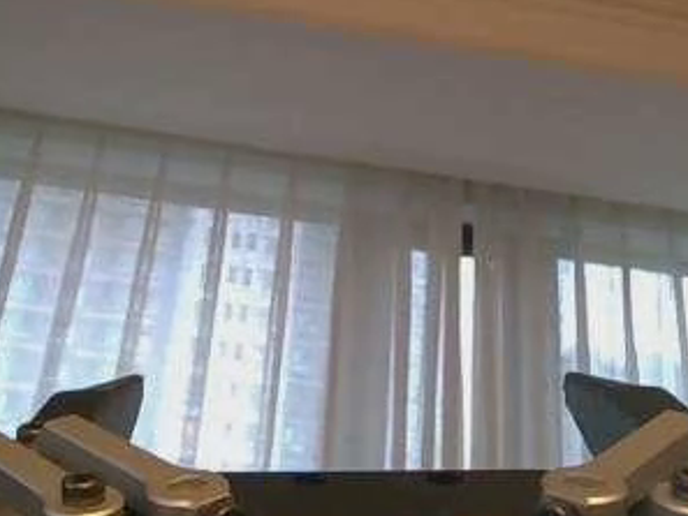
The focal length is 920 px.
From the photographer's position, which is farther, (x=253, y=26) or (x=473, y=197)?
(x=473, y=197)

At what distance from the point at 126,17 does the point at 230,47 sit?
0.769 feet

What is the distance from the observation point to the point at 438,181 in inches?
109.96

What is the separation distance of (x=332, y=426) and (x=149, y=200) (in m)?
0.814

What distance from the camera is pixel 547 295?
275.8 cm

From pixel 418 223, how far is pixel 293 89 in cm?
74.3

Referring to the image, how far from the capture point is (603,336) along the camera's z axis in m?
2.746

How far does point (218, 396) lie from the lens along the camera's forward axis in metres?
2.448

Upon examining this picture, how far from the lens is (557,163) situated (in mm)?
2408

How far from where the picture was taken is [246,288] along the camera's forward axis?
8.400 ft

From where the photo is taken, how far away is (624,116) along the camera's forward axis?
2143 millimetres

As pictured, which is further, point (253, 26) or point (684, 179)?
point (684, 179)

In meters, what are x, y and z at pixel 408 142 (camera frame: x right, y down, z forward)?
(0.164, -0.306, 2.371)

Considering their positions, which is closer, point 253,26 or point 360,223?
point 253,26

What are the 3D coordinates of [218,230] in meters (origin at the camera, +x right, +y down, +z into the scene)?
(-0.362, -0.084, 2.599)

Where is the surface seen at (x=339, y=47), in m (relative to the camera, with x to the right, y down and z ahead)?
(-0.013, -0.458, 1.945)

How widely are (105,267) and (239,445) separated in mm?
606

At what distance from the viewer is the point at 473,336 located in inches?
105.40

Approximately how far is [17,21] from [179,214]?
795 mm

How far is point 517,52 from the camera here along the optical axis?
193.1cm

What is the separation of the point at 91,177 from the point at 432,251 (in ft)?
3.320
